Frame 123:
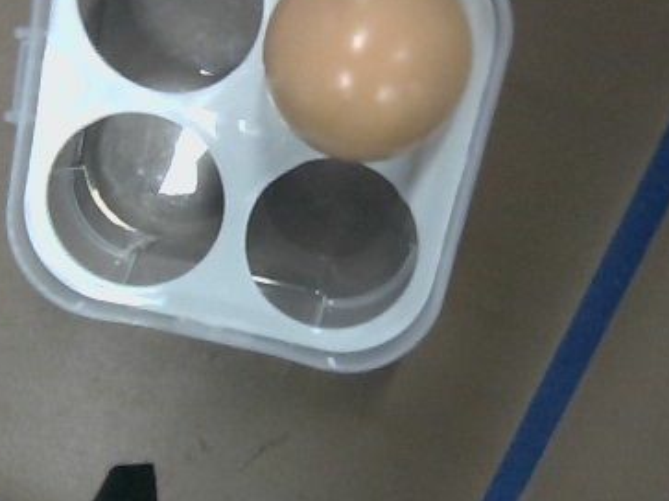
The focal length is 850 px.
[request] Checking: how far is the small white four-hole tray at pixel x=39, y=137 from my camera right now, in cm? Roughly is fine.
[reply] 19 cm.
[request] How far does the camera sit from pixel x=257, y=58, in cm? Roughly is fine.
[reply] 18 cm.
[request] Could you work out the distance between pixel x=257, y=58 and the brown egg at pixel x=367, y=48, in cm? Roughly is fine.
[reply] 4 cm.
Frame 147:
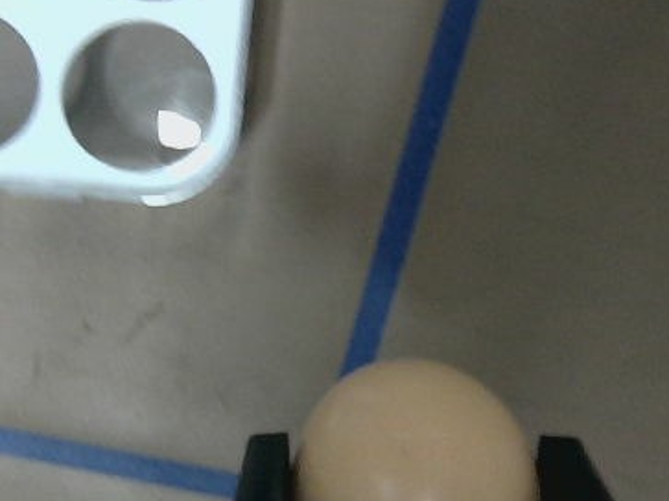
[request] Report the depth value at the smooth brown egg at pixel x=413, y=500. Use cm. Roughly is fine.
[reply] 13 cm.
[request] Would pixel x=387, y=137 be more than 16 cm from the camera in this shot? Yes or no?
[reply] Yes.
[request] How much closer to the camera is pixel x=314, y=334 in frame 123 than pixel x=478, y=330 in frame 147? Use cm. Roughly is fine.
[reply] 6 cm.
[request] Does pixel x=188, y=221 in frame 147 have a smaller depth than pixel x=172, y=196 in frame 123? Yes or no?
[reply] No.
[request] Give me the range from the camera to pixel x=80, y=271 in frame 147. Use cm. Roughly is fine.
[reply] 26 cm.
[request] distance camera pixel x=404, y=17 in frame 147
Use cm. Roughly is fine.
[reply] 24 cm.
